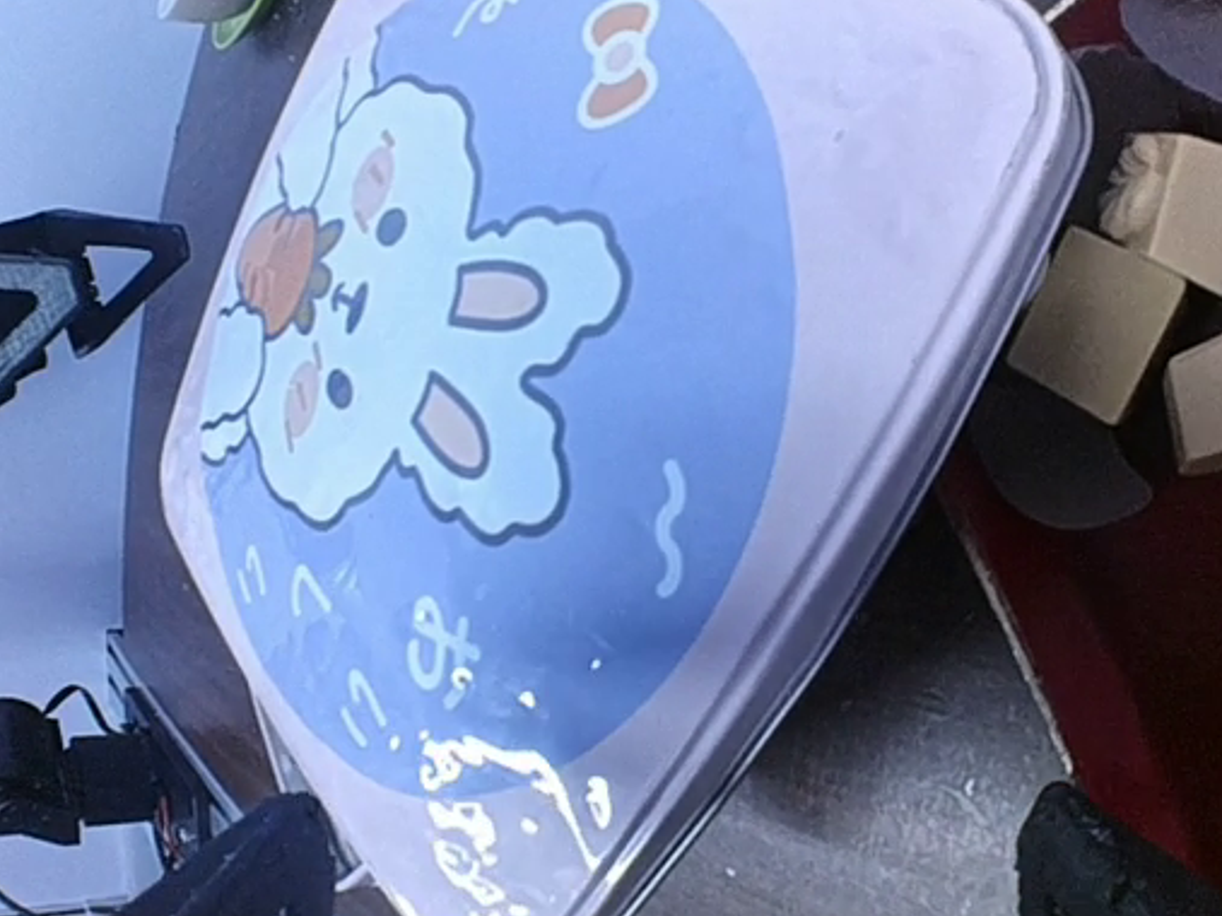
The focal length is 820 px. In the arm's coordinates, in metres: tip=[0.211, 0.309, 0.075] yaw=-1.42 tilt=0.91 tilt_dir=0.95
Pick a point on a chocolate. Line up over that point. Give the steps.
Chocolate: pixel (1056, 464)
Where the gripper would land: (908, 745)
Gap right in the image ≈ 0.034 m
Gap up in the image ≈ 0.048 m
Image right, in the arm's axes = (cos(yaw), sin(yaw)) = (cos(-1.42), sin(-1.42)) = (0.150, -0.989)
Image up, in the arm's axes = (-sin(yaw), cos(yaw)) = (0.989, 0.150)
Move = gap right × image right + gap up × image up = 0.034 × (0.150, -0.989) + 0.048 × (0.989, 0.150) = (0.053, -0.026) m
Target = tip + move = (0.211, 0.309) + (0.053, -0.026) = (0.264, 0.283) m
Length of the move = √(0.053² + (-0.026)²) = 0.059 m
Lined up already (within 0.02 m)? 0.059 ≥ 0.02, so no
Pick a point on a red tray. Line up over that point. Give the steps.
Red tray: pixel (1194, 632)
Where the gripper would land: (908, 745)
Gap right in the image ≈ 0.053 m
Gap up in the image ≈ 0.020 m
Image right, in the arm's axes = (cos(yaw), sin(yaw)) = (cos(-1.42), sin(-1.42)) = (0.150, -0.989)
Image up, in the arm's axes = (-sin(yaw), cos(yaw)) = (0.989, 0.150)
Move = gap right × image right + gap up × image up = 0.053 × (0.150, -0.989) + 0.020 × (0.989, 0.150) = (0.028, -0.049) m
Target = tip + move = (0.211, 0.309) + (0.028, -0.049) = (0.239, 0.260) m
Length of the move = √(0.028² + (-0.049)²) = 0.056 m
Lined up already (within 0.02 m)? 0.056 ≥ 0.02, so no
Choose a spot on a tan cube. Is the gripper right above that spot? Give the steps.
Tan cube: pixel (1179, 206)
Where the gripper would land: (908, 745)
Gap right in the image ≈ 0.060 m
Gap up in the image ≈ 0.079 m
Image right, in the arm's axes = (cos(yaw), sin(yaw)) = (cos(-1.42), sin(-1.42)) = (0.150, -0.989)
Image up, in the arm's axes = (-sin(yaw), cos(yaw)) = (0.989, 0.150)
Move = gap right × image right + gap up × image up = 0.060 × (0.150, -0.989) + 0.079 × (0.989, 0.150) = (0.087, -0.047) m
Target = tip + move = (0.211, 0.309) + (0.087, -0.047) = (0.298, 0.262) m
Length of the move = √(0.087² + (-0.047)²) = 0.099 m
Lined up (within 0.02 m)? 0.099 ≥ 0.02, so no
